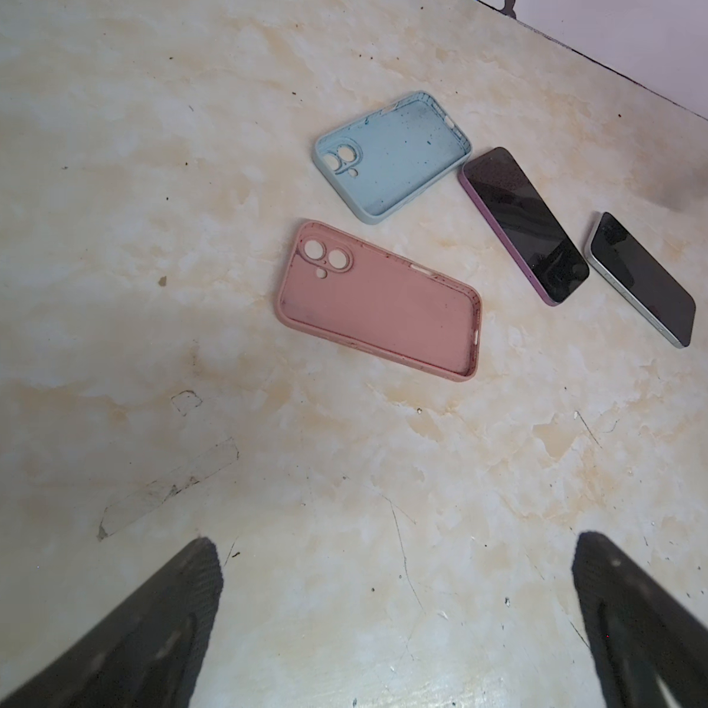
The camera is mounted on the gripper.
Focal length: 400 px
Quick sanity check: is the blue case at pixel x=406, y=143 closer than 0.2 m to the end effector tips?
nope

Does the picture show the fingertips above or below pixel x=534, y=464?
below

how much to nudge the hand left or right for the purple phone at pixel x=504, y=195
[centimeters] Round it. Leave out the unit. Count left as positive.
-10

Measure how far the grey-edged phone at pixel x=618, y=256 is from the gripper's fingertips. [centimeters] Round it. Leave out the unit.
41

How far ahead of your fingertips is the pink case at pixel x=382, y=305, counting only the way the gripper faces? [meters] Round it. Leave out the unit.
0.20

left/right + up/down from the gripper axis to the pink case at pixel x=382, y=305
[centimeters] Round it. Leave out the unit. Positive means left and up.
(1, -2)

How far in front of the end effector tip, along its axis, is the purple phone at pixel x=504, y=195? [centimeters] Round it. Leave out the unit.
32

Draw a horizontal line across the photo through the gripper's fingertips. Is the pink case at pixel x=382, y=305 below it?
nope

